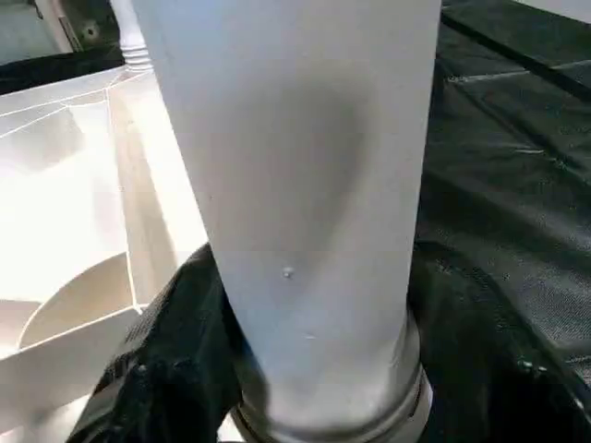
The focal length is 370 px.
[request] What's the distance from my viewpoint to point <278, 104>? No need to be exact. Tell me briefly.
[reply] Approximately 2 in.
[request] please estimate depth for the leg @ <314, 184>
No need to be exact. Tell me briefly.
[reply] Somewhere near 2 in.
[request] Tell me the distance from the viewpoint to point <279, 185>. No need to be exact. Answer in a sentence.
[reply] That's 2 in.
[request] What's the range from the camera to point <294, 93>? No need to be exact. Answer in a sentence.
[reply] It's 2 in away.
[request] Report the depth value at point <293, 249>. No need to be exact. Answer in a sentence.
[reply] It's roughly 2 in from the lens.
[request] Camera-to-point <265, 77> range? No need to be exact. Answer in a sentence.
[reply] The depth is 2 in.
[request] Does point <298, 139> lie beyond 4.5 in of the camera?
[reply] No
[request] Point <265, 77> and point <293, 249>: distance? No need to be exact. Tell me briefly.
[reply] Around 1 in.
